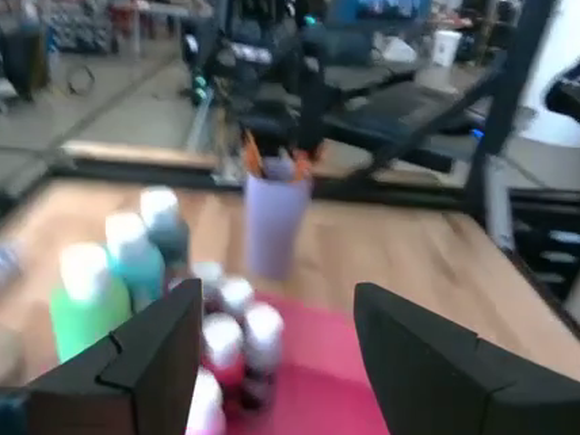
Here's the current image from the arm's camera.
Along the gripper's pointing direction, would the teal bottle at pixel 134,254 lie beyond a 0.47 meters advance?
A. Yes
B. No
B.

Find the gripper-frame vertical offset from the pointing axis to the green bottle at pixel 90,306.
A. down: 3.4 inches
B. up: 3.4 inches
A.

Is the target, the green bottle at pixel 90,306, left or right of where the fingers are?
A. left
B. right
A.

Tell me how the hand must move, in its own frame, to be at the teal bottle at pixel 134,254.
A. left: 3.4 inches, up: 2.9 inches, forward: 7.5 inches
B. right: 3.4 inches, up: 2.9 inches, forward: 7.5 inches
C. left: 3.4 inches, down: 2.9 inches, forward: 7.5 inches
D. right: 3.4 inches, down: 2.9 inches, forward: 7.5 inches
C.

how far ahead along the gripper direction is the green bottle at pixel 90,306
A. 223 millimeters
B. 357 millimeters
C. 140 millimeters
C.

